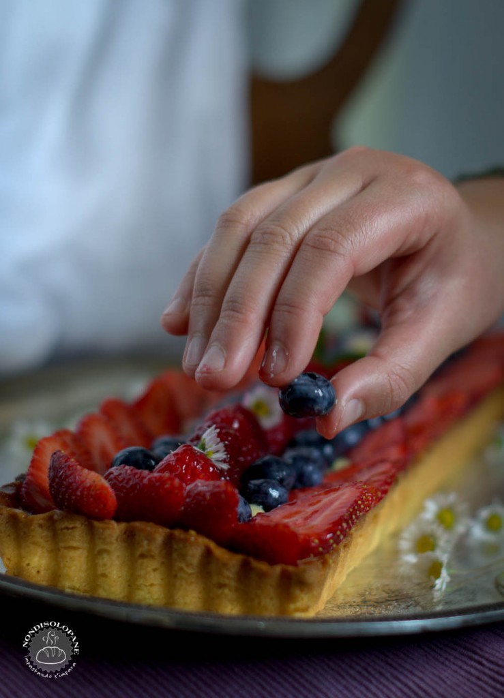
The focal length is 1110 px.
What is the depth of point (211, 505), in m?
0.27
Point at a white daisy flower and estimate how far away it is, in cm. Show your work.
Location: (424, 538)
Edges: (398, 541), (451, 536)
Span in pixels = √((451 − 398)² + (541 − 536)²) = 53 px
Real span ≈ 1.6 cm
Distance from the camera = focal length × real span ÷ span in pixels = 1110 × 1.6 ÷ 53 = 33.5 cm
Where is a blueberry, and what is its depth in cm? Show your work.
Location: (307, 396)
Edges: (279, 400), (333, 391)
Span in pixels = √((333 − 279)² + (400 − 391)²) = 55 px
Real span ≈ 1.4 cm
Distance from the camera = focal length × real span ÷ span in pixels = 1110 × 1.4 ÷ 55 = 28.3 cm
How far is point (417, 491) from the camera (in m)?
0.37
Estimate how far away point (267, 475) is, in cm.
30.7
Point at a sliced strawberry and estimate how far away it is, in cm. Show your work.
Location: (305, 524)
Edges: (240, 549), (378, 495)
Span in pixels = √((378 − 240)² + (549 − 495)²) = 148 px
Real span ≈ 3.8 cm
Distance from the camera = focal length × real span ÷ span in pixels = 1110 × 3.8 ÷ 148 = 28.5 cm
